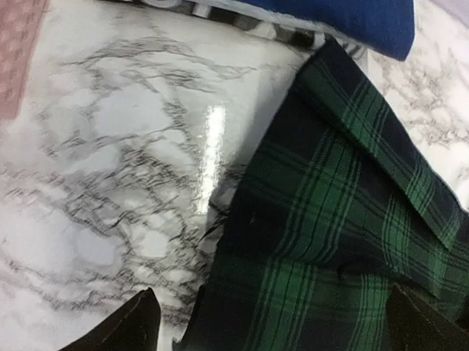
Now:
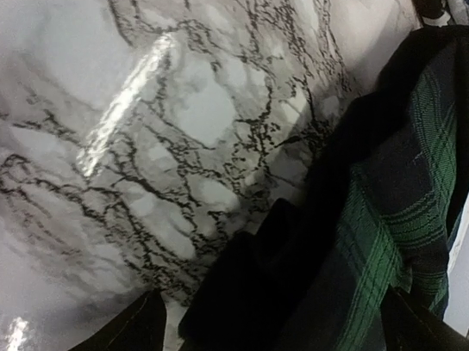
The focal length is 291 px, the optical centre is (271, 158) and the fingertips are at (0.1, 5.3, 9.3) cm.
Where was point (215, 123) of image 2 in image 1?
[160, 246]
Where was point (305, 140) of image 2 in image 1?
[220, 225]
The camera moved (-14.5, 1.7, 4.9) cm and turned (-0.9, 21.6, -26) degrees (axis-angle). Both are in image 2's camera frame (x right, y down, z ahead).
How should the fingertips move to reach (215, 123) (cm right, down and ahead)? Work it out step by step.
Match in image 1: (160, 246)
Lens distortion: too large to triangulate
Depth by eye: about 10.1 cm
Right of the camera = (x - centre x) * depth / focal length = (215 - 271) * 10.1 / 291 = -1.9 cm
Down from the camera = (y - centre y) * depth / focal length = (123 - 158) * 10.1 / 291 = -1.2 cm
Offset = (right, down, depth) - fingertips = (-1.9, -1.2, 10.1) - (0.1, 5.3, 9.3) = (-2.0, -6.5, 0.8) cm
Would closing now pinch that exact spot? no
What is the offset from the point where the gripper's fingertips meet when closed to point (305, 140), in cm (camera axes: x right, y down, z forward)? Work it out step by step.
Match in image 1: (220, 225)
Lens distortion: small
With the camera's turn undone = (220, 225) rotated by (0.9, -21.6, 26) degrees = (67, 170)
Shift in x = 67 - 305 = -238 px
Pixels from centre = 67 - 271 = -204 px
Depth = (focal length * move right - pixels from centre * move ahead) / shift = (291 * (-14.5) - (-204) * 4.9) / (-238) = (-4219.5 - (-999.6)) / (-238) = -3219.9 / (-238) = 13.5 cm
Right of the camera = (x - centre x) * depth / focal length = (305 - 271) * 13.5 / 291 = 1.6 cm
Down from the camera = (y - centre y) * depth / focal length = (140 - 158) * 13.5 / 291 = -0.8 cm
Offset = (right, down, depth) - fingertips = (1.6, -0.8, 13.5) - (0.1, 5.3, 9.3) = (1.5, -6.1, 4.2) cm
Would closing now pinch that exact spot? no
